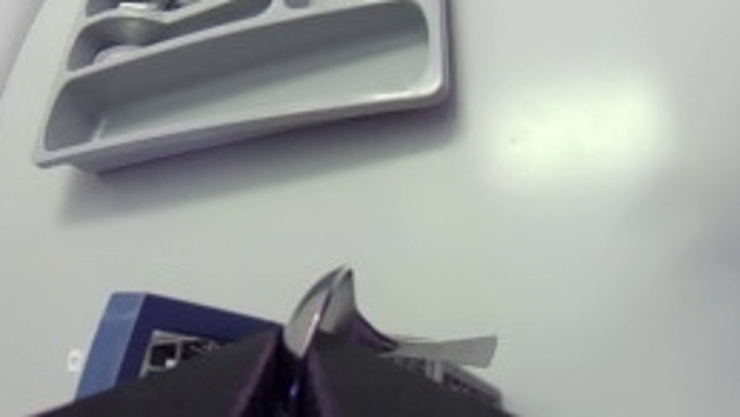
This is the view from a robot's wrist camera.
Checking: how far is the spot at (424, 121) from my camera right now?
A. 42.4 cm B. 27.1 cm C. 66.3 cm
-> A. 42.4 cm
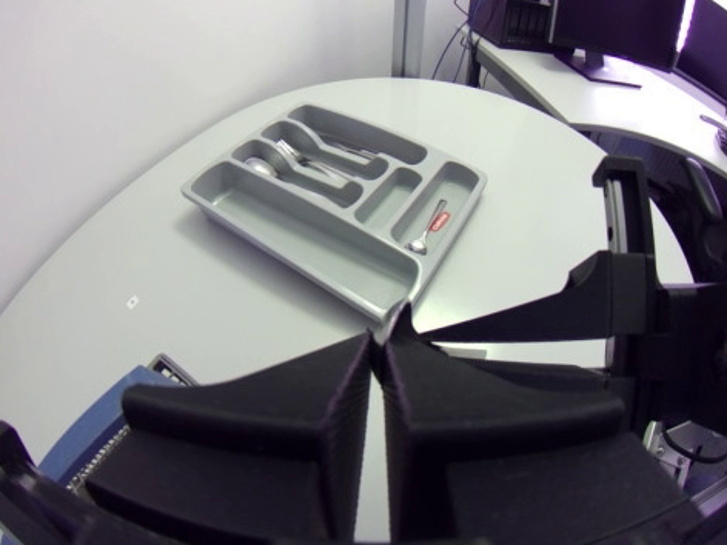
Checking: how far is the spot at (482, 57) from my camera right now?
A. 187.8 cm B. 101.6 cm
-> B. 101.6 cm
